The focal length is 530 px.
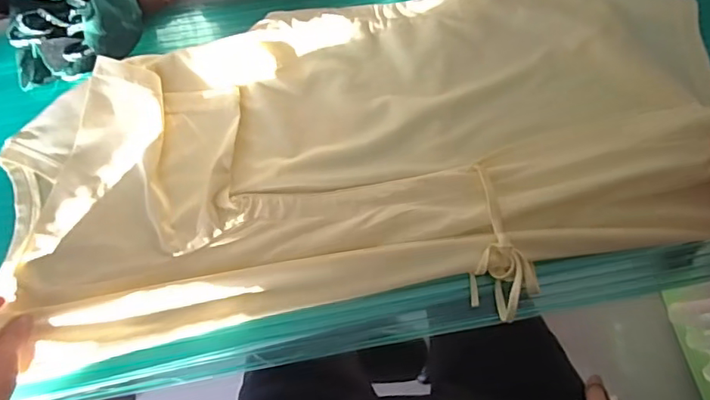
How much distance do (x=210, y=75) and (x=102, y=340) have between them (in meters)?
0.28

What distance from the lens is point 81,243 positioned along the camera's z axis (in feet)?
1.79

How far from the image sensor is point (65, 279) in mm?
534

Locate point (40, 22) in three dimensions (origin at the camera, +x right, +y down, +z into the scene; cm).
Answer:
(-35.0, -20.0, 59.9)

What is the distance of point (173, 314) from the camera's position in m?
0.52

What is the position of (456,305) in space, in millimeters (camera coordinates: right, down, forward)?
(99, 101, 518)

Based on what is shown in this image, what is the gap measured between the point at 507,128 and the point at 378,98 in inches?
5.58

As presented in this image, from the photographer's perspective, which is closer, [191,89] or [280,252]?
[280,252]

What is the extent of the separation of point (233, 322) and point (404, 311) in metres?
0.16

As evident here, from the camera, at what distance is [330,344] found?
20.49 inches

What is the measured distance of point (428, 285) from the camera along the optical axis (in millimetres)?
532

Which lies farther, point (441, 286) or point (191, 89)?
point (191, 89)

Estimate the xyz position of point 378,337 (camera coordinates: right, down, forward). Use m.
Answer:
(0.024, 0.132, 0.526)

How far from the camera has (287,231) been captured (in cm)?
53.0

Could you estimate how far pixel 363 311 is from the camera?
1.753ft

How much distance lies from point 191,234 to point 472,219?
0.28 meters

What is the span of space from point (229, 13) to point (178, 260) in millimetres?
327

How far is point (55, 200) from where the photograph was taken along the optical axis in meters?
0.56

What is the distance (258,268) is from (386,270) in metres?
0.12

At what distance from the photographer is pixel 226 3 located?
2.135 feet
